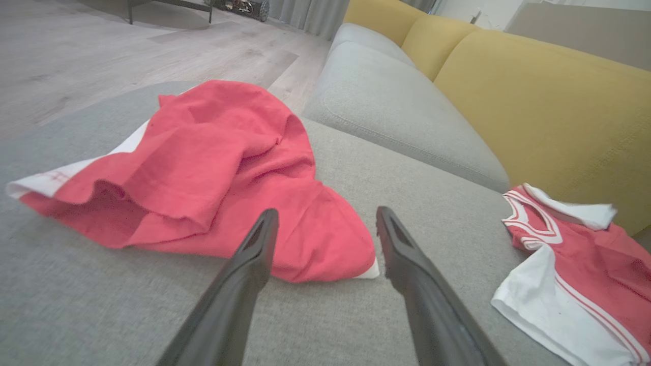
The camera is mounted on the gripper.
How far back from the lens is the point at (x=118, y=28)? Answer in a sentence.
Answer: It's about 51.1 inches away.
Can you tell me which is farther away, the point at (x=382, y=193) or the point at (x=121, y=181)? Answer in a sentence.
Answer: The point at (x=382, y=193) is further.
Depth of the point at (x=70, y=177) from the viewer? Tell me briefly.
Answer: Maybe 5.8 inches.
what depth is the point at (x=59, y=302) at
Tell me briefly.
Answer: 4.9 inches from the camera.
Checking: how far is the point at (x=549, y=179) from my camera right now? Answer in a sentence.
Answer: The point at (x=549, y=179) sits about 23.0 inches away.
